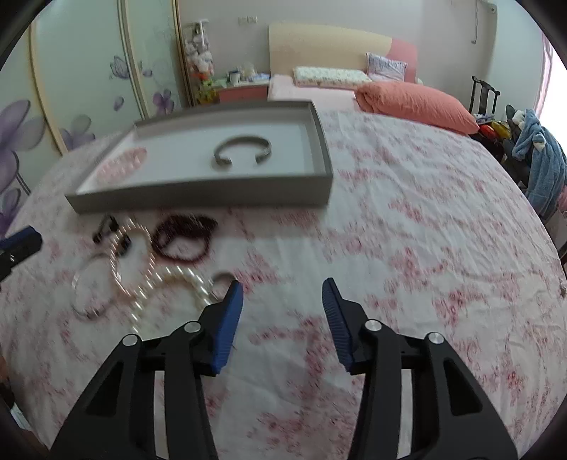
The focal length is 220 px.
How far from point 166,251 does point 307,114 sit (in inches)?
10.61

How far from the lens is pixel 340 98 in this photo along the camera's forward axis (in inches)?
49.18

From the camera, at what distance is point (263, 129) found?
28.9 cm

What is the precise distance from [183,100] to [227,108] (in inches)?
80.17

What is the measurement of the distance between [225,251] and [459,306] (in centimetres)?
18.7

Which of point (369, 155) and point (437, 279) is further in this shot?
point (369, 155)

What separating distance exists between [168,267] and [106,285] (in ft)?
0.222

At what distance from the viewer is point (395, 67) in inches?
56.29

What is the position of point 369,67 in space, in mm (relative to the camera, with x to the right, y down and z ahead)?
(799, -1505, 1497)

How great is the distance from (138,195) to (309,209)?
161 millimetres

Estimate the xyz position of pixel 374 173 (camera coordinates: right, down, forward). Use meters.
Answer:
(0.100, -0.062, 0.221)

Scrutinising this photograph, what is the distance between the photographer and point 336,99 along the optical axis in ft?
4.053

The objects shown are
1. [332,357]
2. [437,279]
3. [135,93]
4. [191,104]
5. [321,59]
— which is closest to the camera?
[332,357]

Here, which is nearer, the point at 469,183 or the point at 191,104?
the point at 469,183

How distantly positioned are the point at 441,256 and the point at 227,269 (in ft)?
0.569

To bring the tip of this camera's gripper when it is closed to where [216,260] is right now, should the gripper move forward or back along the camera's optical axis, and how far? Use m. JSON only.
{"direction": "forward", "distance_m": 0.026}

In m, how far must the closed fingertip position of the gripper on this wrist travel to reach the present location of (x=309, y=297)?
0.019

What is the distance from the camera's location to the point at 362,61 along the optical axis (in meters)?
1.506

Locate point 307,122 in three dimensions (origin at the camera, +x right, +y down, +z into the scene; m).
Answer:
(0.036, -0.156, 0.291)

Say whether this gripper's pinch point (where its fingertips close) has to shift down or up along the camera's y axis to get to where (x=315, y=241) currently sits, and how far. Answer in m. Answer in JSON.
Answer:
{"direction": "up", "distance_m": 0.028}

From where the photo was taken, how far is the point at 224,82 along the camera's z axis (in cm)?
160.6

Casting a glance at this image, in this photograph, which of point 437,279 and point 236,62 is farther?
point 236,62

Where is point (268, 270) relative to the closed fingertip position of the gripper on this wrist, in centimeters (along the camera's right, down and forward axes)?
(-1.1, -0.8, 2.0)

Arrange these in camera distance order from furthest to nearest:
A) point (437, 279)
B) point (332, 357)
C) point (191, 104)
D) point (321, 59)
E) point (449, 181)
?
point (191, 104) > point (321, 59) > point (449, 181) > point (437, 279) > point (332, 357)

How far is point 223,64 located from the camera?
161.5 centimetres

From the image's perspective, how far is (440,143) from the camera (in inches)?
11.49

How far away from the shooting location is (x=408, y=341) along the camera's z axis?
0.069 meters
